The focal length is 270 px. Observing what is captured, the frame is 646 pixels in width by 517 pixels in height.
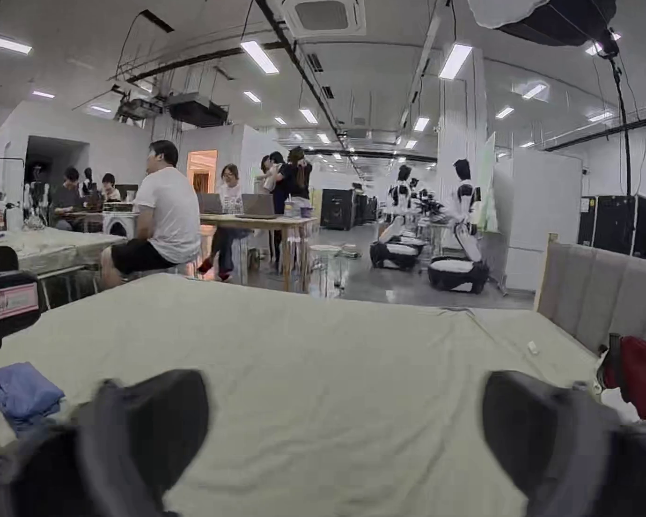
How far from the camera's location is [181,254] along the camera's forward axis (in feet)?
5.350

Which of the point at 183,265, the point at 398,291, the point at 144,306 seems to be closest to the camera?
the point at 144,306

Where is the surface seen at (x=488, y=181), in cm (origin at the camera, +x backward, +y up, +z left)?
(-302.5, 102.9, -221.7)

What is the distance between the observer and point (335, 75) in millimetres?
6344

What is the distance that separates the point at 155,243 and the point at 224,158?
20.170 ft

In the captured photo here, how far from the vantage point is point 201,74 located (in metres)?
5.791

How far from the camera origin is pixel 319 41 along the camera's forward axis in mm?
5074

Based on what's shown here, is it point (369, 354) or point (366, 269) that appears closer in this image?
point (369, 354)

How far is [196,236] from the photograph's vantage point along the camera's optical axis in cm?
173.6

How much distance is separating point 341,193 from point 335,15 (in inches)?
215.26

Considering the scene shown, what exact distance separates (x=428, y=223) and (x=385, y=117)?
5.563 metres

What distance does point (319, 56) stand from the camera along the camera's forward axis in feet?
18.561

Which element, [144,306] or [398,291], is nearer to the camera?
[144,306]

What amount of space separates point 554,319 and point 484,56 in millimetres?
6786

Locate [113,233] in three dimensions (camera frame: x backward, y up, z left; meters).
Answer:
(-2.393, 0.238, 2.354)

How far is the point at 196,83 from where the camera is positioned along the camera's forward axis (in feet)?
19.298

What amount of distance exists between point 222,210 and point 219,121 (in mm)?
5656

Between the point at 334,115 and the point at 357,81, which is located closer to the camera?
the point at 357,81

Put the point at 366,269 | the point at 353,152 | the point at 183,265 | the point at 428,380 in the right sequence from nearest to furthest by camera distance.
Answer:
the point at 428,380
the point at 183,265
the point at 366,269
the point at 353,152

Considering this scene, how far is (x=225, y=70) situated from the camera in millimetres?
6076

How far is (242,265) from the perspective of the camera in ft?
10.260

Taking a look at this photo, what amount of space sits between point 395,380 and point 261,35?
5897 mm

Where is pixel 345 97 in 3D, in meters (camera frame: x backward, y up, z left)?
(-7.197, 4.930, -0.615)
